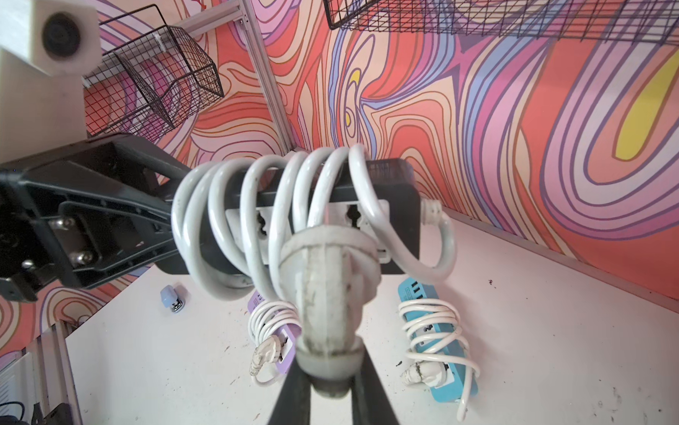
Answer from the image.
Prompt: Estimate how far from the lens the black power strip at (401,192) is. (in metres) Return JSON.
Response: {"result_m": 0.121}

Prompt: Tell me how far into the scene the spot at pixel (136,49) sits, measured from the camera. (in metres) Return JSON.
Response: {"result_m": 0.481}

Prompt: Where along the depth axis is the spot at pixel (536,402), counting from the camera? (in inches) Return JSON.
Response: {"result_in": 13.8}

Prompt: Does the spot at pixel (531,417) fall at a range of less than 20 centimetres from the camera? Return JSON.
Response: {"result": false}

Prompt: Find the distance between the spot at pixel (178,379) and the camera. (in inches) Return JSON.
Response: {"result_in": 17.3}

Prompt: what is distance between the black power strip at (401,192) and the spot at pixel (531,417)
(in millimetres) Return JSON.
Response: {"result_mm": 401}

